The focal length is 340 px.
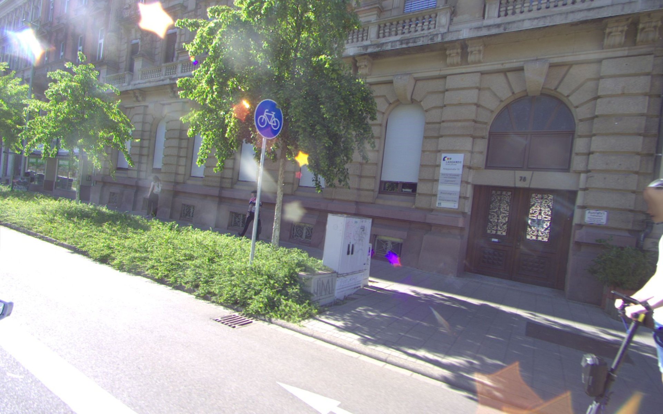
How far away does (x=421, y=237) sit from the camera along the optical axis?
1002 centimetres

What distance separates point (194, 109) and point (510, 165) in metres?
8.05

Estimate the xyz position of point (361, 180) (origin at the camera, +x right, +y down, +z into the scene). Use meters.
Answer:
(0.94, -1.12, 11.24)

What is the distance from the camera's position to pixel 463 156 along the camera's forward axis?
9402 mm

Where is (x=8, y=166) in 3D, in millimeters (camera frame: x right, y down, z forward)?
(-28517, -4228, 29920)

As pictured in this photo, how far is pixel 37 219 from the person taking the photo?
9.66m

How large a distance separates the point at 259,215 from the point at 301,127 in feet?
23.4

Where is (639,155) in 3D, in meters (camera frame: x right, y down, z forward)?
(6.86, -1.32, 7.63)

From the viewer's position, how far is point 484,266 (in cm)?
964

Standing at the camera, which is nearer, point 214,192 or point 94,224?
point 94,224

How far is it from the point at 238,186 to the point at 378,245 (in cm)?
681

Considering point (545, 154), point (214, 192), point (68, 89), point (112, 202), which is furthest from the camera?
point (112, 202)

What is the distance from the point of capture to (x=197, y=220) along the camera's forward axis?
15.4m

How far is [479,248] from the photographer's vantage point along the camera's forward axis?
975 centimetres

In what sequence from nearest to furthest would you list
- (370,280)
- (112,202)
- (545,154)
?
(370,280) < (545,154) < (112,202)

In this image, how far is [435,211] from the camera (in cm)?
982

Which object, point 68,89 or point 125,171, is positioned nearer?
point 68,89

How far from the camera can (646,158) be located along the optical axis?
24.7 feet

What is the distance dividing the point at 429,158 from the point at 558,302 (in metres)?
4.81

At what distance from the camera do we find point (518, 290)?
332 inches

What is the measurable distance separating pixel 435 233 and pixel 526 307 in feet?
11.2

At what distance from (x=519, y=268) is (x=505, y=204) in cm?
172

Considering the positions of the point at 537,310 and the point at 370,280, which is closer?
the point at 537,310
